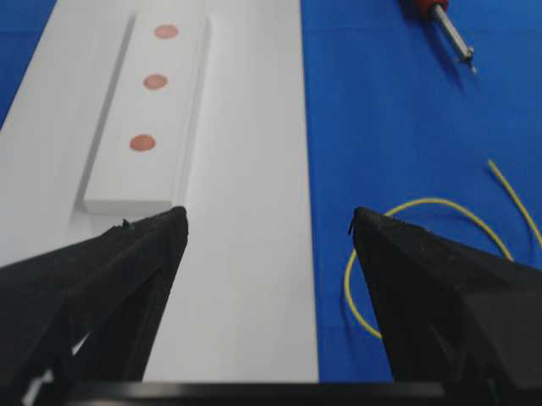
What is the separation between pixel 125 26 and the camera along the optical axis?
0.485 m

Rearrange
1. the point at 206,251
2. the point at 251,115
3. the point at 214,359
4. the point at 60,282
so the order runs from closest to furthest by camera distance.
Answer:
the point at 60,282
the point at 214,359
the point at 206,251
the point at 251,115

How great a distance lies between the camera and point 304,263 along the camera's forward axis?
33.3cm

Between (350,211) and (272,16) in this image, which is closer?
(350,211)

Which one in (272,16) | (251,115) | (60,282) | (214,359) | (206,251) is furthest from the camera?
(272,16)

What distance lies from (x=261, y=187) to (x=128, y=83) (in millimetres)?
130

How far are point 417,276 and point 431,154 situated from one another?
1.027ft

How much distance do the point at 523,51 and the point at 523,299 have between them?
1.497ft

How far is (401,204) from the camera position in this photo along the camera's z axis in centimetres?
36.3

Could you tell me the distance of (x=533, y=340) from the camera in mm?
68

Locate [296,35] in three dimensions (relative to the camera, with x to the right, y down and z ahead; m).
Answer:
(0.031, -0.147, 0.482)

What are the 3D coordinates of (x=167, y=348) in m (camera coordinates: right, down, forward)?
(-0.052, 0.081, 0.294)

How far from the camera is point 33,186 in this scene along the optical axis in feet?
1.201

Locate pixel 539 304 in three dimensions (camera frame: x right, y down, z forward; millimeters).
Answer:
(39, 15, 75)

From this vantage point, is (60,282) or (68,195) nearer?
(60,282)

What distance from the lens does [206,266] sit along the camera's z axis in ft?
1.077

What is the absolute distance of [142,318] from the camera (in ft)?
0.403

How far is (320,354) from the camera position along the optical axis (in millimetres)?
294

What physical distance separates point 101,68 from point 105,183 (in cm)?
14.3

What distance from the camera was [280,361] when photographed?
0.291 m

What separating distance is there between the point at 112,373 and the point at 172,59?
34.2 cm

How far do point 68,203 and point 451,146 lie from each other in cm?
27.4

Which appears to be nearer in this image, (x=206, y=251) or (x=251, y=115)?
(x=206, y=251)
